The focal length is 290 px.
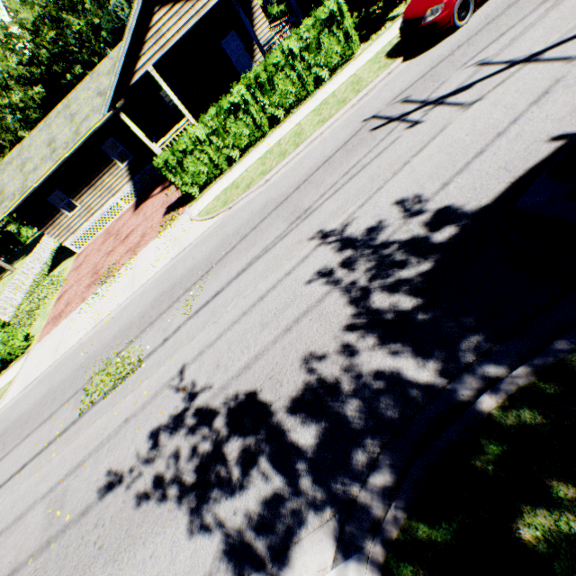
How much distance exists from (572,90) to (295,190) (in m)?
5.83

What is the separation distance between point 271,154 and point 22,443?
12.4m

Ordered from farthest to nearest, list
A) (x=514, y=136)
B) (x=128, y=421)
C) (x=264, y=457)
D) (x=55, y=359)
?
(x=55, y=359) → (x=128, y=421) → (x=514, y=136) → (x=264, y=457)

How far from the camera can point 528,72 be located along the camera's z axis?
19.0 ft

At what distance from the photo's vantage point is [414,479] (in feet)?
10.0

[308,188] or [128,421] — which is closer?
[128,421]

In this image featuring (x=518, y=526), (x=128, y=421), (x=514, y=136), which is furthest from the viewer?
(x=128, y=421)

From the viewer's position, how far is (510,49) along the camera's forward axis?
21.5 feet

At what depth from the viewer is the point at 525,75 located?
5.81 metres

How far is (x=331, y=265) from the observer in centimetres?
576

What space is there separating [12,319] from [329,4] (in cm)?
2718

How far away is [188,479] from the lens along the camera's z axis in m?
4.71

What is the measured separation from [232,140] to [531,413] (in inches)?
505

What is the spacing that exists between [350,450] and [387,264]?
2.97 meters

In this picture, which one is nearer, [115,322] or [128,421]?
[128,421]

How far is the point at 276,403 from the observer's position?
4.60m

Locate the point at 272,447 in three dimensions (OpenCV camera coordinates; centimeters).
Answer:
(-23, 234, 422)

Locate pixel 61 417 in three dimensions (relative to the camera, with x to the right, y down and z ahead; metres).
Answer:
(-6.54, 3.73, 8.32)

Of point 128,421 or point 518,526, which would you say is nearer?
point 518,526

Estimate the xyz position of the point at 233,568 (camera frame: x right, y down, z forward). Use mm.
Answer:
(-679, 3494, 3590)

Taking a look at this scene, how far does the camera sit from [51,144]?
18344mm

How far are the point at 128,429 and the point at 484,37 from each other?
1295cm

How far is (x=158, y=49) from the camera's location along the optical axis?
13.3 m
